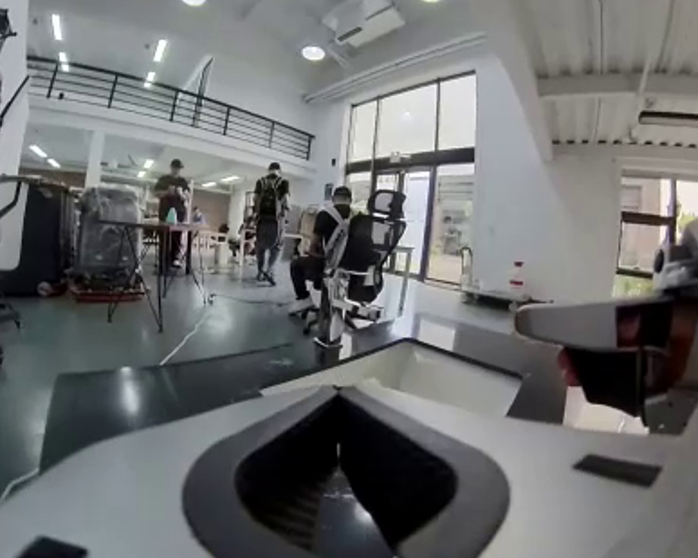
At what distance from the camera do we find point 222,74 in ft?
13.065

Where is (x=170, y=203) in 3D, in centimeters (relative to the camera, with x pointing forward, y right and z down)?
(313.5, -241.0, -100.7)

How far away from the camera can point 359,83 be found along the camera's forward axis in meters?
4.679

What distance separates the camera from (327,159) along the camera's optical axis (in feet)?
18.010

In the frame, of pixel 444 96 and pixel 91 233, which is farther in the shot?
pixel 444 96

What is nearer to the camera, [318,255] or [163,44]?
[318,255]

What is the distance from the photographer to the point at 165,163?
3.852m

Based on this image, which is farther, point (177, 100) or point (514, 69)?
point (177, 100)

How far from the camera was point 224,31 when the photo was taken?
11.277 ft

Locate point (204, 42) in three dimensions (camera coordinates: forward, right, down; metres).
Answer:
(3.382, -2.473, -4.172)

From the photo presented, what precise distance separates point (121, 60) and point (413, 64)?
202.18 inches

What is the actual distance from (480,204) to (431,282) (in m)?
1.505

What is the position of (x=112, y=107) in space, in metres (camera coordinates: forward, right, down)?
(2.920, -3.752, -2.718)

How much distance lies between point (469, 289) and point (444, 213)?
4.494 ft

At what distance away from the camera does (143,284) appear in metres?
1.991

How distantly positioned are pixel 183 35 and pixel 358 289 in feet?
17.052

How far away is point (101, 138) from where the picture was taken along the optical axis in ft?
9.524

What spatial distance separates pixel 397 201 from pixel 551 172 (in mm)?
3127

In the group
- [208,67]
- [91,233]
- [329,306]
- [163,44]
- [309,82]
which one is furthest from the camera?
[309,82]

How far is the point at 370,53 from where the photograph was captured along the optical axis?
419.9 cm

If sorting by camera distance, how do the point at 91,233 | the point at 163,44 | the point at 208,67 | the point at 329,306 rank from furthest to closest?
the point at 208,67 → the point at 163,44 → the point at 91,233 → the point at 329,306

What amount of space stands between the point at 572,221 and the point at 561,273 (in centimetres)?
73.2

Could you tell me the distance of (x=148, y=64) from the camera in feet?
10.284
